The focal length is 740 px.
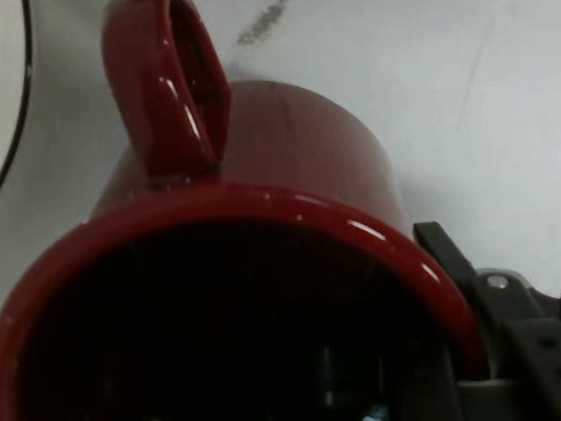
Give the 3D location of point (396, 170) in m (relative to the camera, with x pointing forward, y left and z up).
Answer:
(0.247, -0.039, 0.013)

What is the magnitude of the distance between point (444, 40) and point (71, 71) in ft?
0.401

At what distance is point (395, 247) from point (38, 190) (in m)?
0.158

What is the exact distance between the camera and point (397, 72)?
242 mm

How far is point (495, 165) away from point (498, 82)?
2.8cm

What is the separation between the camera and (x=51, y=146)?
247 millimetres

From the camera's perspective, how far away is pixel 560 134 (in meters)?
0.245

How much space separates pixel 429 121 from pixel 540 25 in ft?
0.155

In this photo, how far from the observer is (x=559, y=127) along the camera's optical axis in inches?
9.64

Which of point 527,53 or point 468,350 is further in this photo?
point 527,53

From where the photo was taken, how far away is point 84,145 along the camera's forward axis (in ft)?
0.811

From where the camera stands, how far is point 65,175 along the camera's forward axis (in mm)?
249

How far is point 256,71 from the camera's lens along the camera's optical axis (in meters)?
0.241

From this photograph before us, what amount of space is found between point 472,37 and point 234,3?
79 millimetres

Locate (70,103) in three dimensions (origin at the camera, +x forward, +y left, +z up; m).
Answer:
(0.244, 0.069, 0.035)

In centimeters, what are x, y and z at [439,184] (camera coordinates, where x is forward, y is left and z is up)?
(24.9, -5.4, 0.9)

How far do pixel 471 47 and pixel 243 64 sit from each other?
7.5cm

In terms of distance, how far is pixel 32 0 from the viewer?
239mm

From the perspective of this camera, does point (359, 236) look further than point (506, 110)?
No

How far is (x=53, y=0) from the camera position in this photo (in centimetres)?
23.9
